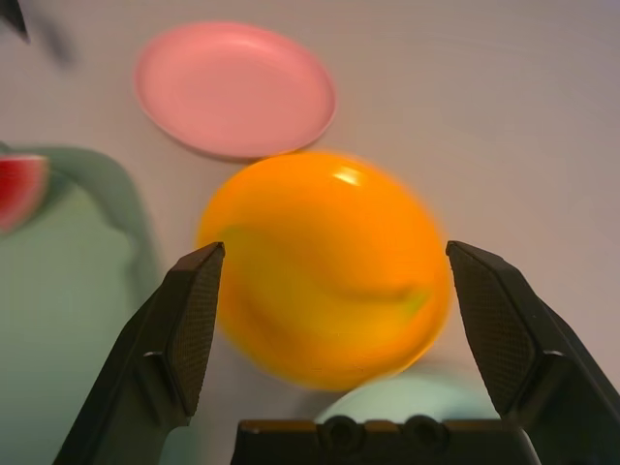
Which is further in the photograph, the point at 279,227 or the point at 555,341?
the point at 279,227

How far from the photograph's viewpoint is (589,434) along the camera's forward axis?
0.227ft

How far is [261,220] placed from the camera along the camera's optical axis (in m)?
0.304

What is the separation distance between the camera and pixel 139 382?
7.6 centimetres

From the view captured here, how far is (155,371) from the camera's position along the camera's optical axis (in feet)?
0.261

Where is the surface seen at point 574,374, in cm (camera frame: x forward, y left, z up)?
(7.3, -5.2, -2.7)

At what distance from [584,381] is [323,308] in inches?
8.57

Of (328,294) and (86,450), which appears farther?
(328,294)

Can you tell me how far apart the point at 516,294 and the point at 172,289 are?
0.084m

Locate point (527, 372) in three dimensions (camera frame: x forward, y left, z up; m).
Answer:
(0.080, -0.047, -0.030)

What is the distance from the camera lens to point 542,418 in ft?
0.267

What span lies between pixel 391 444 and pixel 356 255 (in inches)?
9.85

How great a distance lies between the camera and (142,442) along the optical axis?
7.7cm

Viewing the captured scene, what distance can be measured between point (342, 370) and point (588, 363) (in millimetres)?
204

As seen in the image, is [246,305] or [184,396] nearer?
[184,396]

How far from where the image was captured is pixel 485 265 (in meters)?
0.102

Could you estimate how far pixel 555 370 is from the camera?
7.6 centimetres

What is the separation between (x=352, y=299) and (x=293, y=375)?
74mm

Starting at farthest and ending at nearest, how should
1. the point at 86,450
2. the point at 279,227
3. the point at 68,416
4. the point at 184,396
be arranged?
the point at 279,227 > the point at 68,416 > the point at 184,396 > the point at 86,450

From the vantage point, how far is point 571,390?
7.4cm

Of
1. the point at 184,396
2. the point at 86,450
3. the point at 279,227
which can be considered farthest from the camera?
the point at 279,227

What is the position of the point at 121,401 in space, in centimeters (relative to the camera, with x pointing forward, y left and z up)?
(7.0, 3.4, -3.1)

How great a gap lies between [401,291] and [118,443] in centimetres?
25.8
